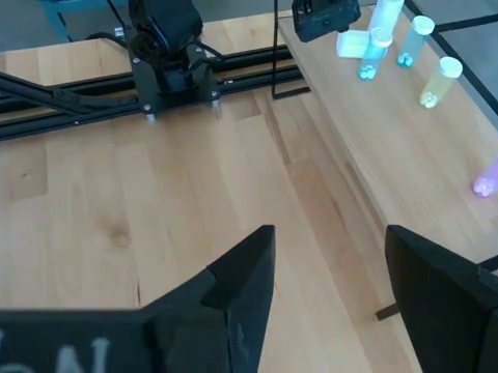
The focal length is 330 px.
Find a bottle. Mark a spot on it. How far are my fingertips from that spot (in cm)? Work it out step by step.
Where the fingertips would meet: pixel (328, 240), depth ≈ 10.9 cm
Bottle: pixel (450, 67), depth ≈ 36.4 cm
Forward = object depth - fingertip depth = 36.4 - 10.9 = 25.5 cm
Right of the fingertips ≈ 16.0 cm
Down from the fingertips ≈ -14.7 cm
Total distance = √(forward² + right² + down²) = √(25.5² + 16.0² + (-14.7)²) = 33.5 cm
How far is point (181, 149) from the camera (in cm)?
51.8
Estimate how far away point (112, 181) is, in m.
0.480
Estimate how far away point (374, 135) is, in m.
0.386
